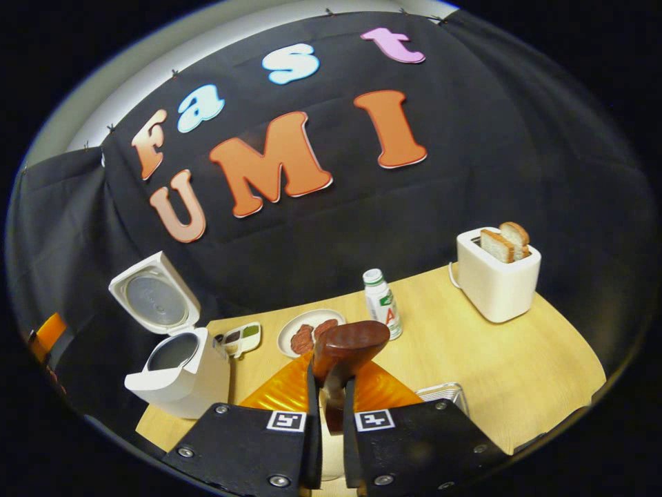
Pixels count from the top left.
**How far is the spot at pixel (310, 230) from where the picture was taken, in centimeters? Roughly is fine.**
73

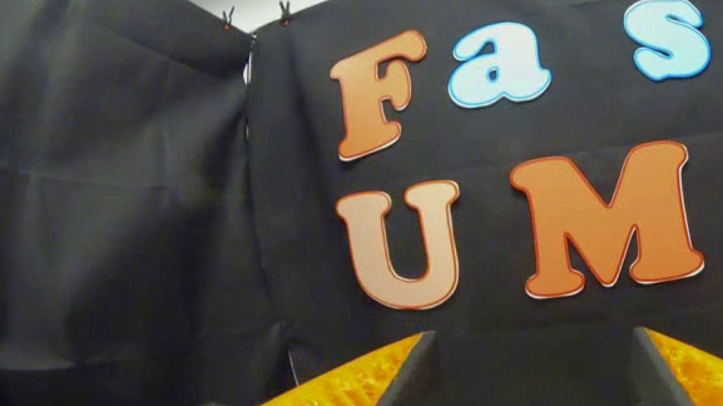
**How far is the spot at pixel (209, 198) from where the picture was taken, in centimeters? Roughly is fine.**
105

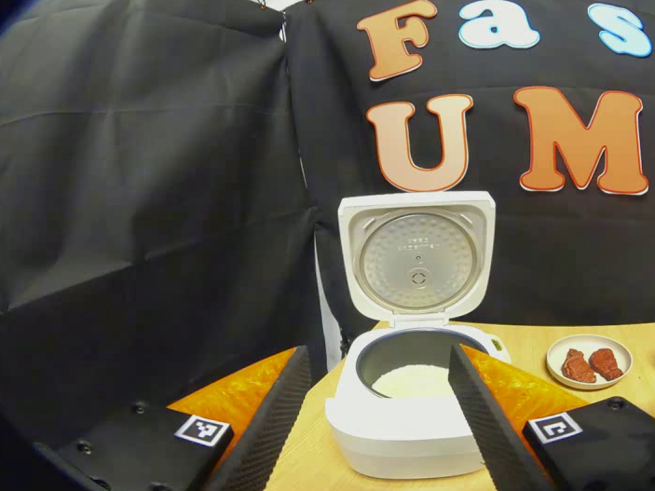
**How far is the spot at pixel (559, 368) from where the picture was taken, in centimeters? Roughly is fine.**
40

